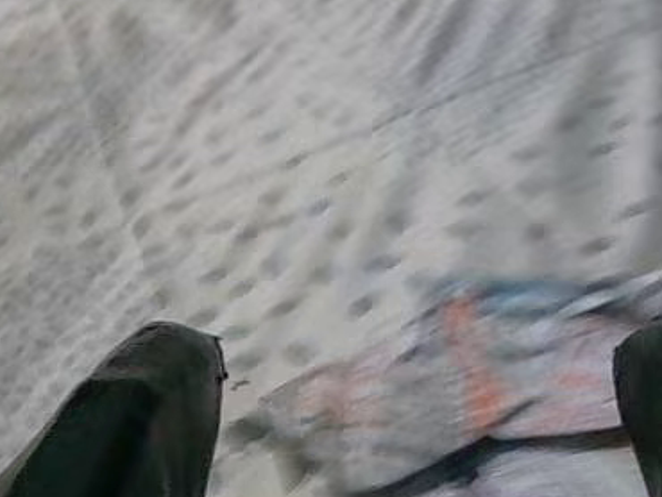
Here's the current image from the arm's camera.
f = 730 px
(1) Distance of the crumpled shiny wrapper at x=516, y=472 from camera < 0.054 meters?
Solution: No
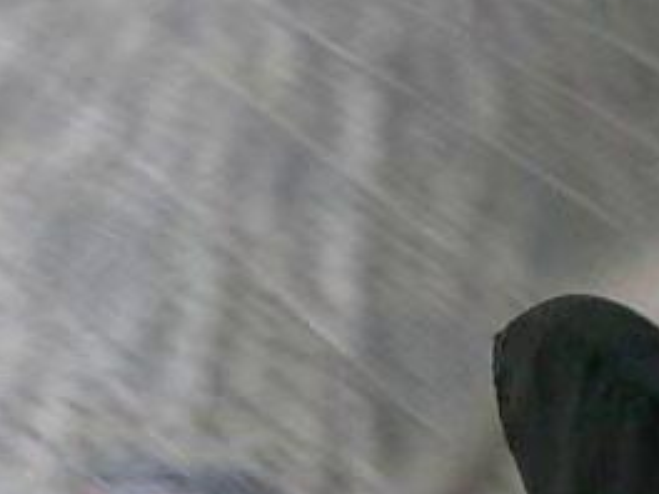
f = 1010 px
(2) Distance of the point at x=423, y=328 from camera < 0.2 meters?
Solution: No
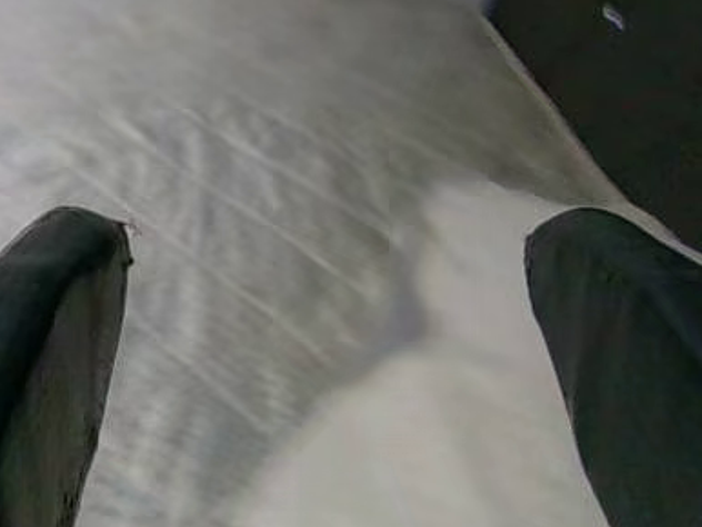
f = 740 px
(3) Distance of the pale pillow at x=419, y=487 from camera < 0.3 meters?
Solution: No
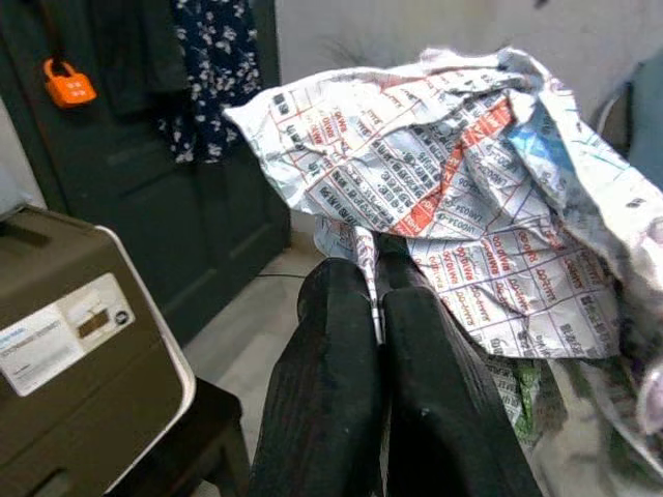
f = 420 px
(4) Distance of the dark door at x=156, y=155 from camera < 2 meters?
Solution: Yes
